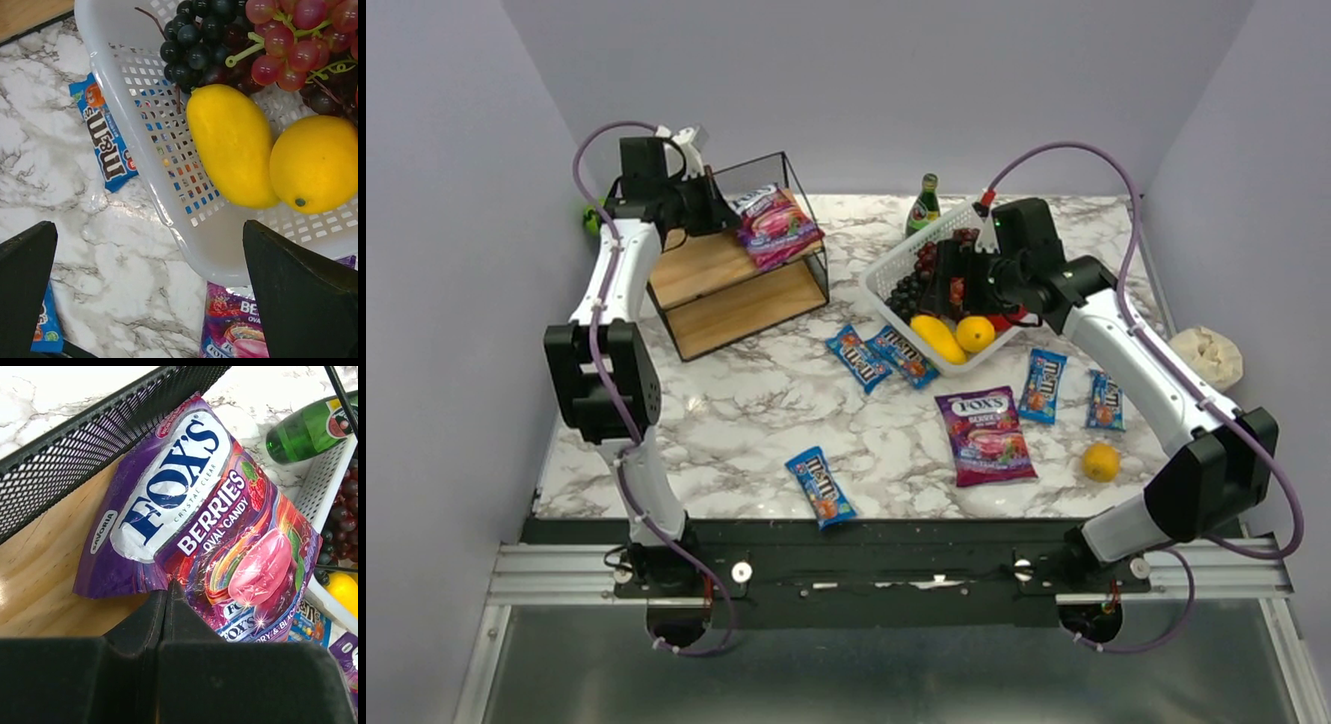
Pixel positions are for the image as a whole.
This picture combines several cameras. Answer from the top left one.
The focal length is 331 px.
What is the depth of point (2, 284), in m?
0.099
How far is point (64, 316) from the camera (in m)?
0.433
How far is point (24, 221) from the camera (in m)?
0.435
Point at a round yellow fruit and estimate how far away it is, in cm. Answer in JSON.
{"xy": [318, 162], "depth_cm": 21.8}
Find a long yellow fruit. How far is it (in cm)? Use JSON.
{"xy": [230, 146], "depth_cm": 26.5}
